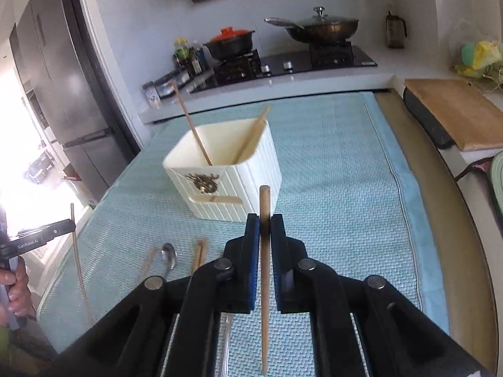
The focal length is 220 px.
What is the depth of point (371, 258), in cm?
25.6
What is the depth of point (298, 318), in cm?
22.0
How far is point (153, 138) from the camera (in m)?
0.755
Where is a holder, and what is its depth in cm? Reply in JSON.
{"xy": [245, 178], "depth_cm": 29.7}
